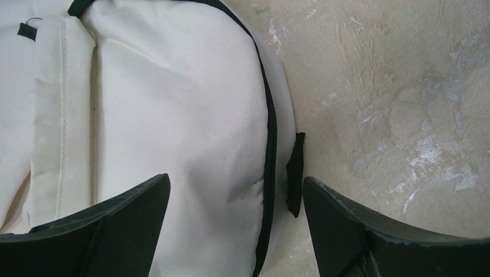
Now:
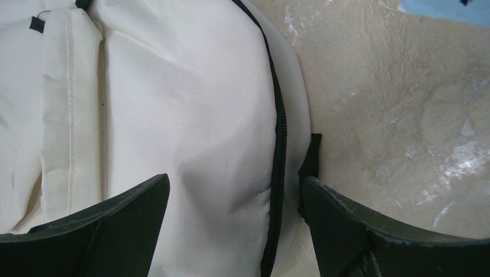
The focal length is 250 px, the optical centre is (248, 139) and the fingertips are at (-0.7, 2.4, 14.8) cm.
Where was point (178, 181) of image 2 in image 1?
[175, 177]
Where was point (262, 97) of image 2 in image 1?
[255, 97]
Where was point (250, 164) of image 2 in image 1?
[245, 157]
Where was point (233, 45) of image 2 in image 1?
[226, 52]
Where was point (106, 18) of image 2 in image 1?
[100, 26]
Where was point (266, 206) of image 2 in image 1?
[260, 196]
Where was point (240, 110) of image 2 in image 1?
[235, 109]
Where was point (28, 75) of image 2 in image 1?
[16, 80]
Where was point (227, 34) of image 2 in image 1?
[221, 43]
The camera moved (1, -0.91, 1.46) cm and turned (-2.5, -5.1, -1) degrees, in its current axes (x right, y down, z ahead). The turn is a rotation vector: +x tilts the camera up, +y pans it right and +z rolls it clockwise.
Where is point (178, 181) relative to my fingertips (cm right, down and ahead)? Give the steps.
Match in image 1: (175, 177)
Lens distortion: small
Corrected for the turn = (175, 177) rotated by (2.5, 5.1, 1) degrees = (198, 164)
Parallax in x = 198 - 178 = 20 px
Pixels from centre = 198 - 248 = -50 px
Depth = (focal length * move right - pixels from centre * move ahead) / parallax = (250 * 1 - (-50) * 1.46) / 20 = (250 - (-73)) / 20 = 323 / 20 = 16.1 cm
Right of the camera = (x - centre x) * depth / focal length = (178 - 248) * 16.1 / 250 = -4.5 cm
Down from the camera = (y - centre y) * depth / focal length = (181 - 139) * 16.1 / 250 = 2.7 cm
From the fingertips = (right, down, depth) - fingertips = (-4.5, 2.7, 16.1) - (-0.7, 2.4, 14.8) = (-3.8, 0.3, 1.3) cm
Between the fingers? maybe
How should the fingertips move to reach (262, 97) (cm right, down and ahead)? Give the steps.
Match in image 1: (255, 97)
Lens distortion: small
Corrected for the turn = (255, 97) rotated by (2.5, 5.1, 1) degrees = (278, 86)
Parallax in x = 278 - 262 = 16 px
Pixels from centre = 278 - 248 = 30 px
Depth = (focal length * move right - pixels from centre * move ahead) / parallax = (250 * 1 - 30 * 1.46) / 16 = (250 - 43.8) / 16 = 206.2 / 16 = 12.9 cm
Right of the camera = (x - centre x) * depth / focal length = (262 - 248) * 12.9 / 250 = 0.7 cm
Down from the camera = (y - centre y) * depth / focal length = (97 - 139) * 12.9 / 250 = -2.2 cm
From the fingertips = (right, down, depth) - fingertips = (0.7, -2.2, 12.9) - (-0.7, 2.4, 14.8) = (1.4, -4.6, -1.9) cm
Between the fingers? no
